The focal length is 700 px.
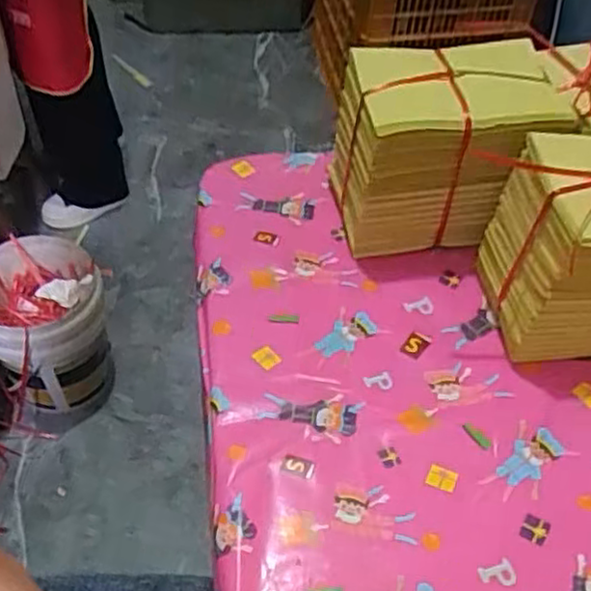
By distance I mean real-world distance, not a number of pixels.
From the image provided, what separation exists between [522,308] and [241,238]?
0.867 feet

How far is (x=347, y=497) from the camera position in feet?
1.617

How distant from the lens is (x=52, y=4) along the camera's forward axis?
5.089ft

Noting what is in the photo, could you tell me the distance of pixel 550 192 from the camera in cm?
54.4

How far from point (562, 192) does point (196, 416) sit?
1.072 meters

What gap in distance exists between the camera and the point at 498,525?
48.4 cm

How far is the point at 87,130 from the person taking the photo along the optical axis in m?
1.827

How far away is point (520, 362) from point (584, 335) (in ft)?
0.168

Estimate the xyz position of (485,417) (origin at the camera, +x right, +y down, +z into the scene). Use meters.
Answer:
(0.146, 0.099, 0.546)

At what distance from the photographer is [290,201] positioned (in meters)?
0.721

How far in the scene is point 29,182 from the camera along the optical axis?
6.027 feet

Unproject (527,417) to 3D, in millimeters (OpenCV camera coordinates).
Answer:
(178, 99, 547)

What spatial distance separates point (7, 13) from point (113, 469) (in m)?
0.929

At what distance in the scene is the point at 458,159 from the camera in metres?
0.613

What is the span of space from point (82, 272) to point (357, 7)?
1044 mm

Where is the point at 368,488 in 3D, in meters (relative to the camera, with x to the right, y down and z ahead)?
(0.053, 0.143, 0.501)

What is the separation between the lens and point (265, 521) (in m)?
0.478

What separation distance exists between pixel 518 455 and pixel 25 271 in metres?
1.115
